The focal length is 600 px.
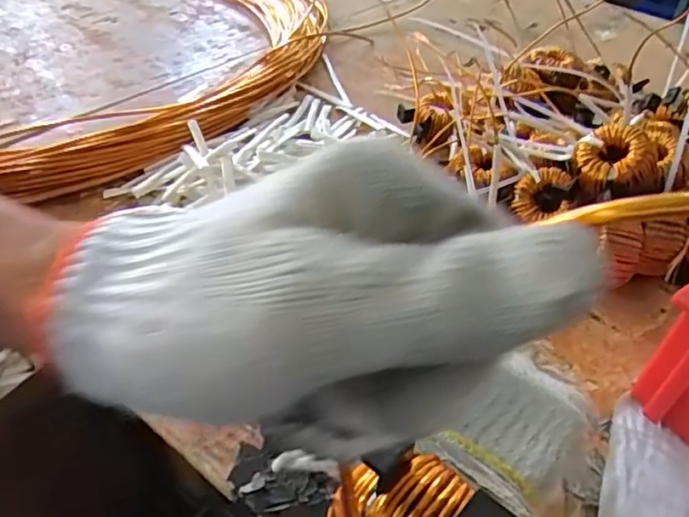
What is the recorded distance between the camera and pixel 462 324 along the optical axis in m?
0.126

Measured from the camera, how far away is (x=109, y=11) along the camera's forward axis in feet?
3.440

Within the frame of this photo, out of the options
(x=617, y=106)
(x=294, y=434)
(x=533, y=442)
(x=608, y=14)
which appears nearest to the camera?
(x=294, y=434)

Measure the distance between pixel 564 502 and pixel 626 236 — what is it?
263 mm

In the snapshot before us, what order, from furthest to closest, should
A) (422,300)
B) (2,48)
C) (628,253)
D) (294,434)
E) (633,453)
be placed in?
(2,48)
(628,253)
(633,453)
(294,434)
(422,300)

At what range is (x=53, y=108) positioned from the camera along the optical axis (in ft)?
2.588

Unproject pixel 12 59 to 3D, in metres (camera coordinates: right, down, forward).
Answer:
(-0.497, -0.297, 0.893)

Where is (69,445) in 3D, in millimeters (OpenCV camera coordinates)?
(-393, 267, 853)

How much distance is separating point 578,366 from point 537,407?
0.664ft

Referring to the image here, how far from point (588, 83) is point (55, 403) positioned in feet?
2.675

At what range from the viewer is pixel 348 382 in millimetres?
147

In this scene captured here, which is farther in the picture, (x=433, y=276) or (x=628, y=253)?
(x=628, y=253)

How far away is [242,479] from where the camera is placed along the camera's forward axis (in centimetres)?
42.4

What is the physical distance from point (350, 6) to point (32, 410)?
97.9cm

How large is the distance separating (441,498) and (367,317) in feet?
0.433

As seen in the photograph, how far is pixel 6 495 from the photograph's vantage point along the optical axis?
817mm

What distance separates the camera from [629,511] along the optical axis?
1.396 feet

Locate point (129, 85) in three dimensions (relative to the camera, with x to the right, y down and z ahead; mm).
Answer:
(-306, -247, 851)

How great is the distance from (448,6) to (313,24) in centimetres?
37.5

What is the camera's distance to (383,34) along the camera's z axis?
1.072 meters

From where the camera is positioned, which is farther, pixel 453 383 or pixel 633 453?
pixel 633 453

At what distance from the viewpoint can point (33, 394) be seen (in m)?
0.754

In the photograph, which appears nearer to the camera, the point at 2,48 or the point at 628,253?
the point at 628,253
